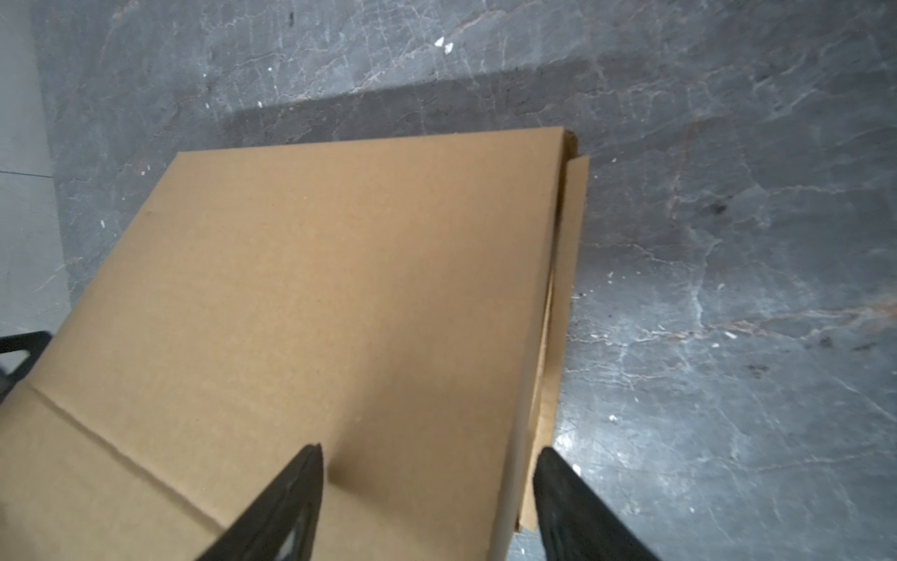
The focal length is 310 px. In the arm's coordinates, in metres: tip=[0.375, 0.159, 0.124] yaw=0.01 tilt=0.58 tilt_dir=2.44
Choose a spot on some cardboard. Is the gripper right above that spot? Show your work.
Cardboard: at (316, 295)
Spot straight below the gripper: (426, 461)
Offset right in the image ≈ -0.059 m
Offset up in the image ≈ 0.043 m
Image right, in the arm's axes = (cos(yaw), sin(yaw)) = (cos(0.01), sin(0.01)) = (1.000, 0.010)
Image up, in the arm's axes = (-sin(yaw), cos(yaw)) = (-0.010, 1.000)
Move = offset right · image right + offset up · image up = -0.059 · (1.000, 0.010) + 0.043 · (-0.010, 1.000) = (-0.059, 0.042) m
Target = tip + move = (0.375, 0.159) + (-0.059, 0.042) = (0.316, 0.201) m
Distance to move = √((-0.059)² + 0.042²) = 0.072 m
Lined up (within 0.02 m)? 0.072 ≥ 0.02, so no
